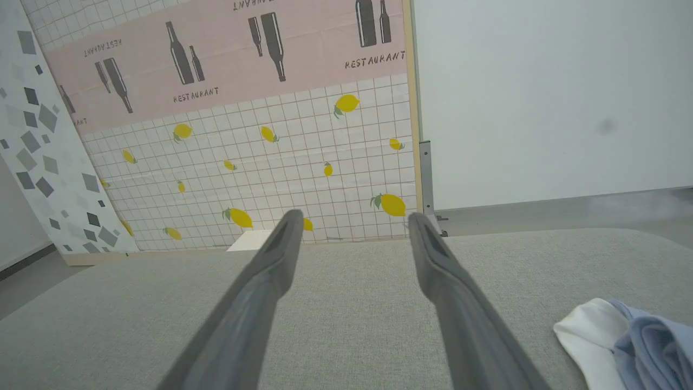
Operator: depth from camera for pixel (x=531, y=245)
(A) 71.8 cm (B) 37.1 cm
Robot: (B)
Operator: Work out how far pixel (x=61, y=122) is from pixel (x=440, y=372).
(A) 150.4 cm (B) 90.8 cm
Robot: (A)
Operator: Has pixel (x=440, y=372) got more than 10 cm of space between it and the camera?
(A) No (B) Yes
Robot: (B)
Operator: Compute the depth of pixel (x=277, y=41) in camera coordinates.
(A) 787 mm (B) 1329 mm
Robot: (A)
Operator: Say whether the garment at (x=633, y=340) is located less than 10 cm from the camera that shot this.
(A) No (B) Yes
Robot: (A)
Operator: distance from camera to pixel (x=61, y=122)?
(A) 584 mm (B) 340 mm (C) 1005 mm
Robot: (C)
